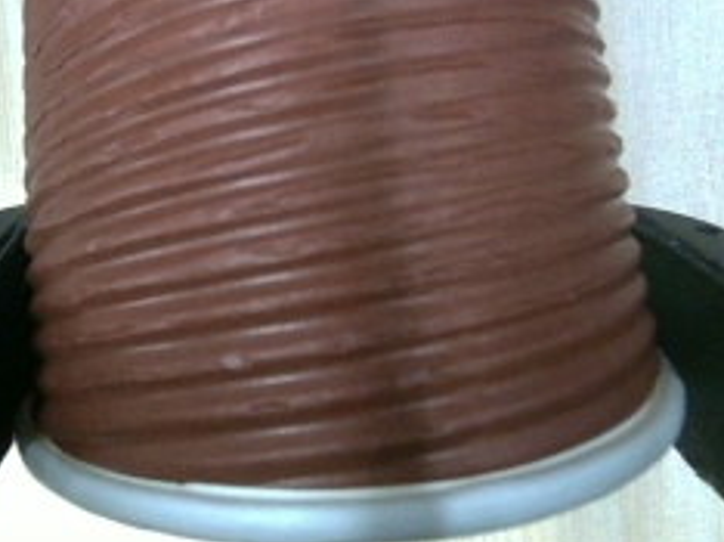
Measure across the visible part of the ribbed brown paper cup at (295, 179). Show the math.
Real size ≈ 6.5 cm
Edge pixels: (30, 182), (624, 177)
Size in pixels = √((624 - 30)² + (182 - 177)²) = 594 px
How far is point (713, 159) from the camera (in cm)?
16.2
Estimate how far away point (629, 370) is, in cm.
6.8
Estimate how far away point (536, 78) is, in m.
0.065
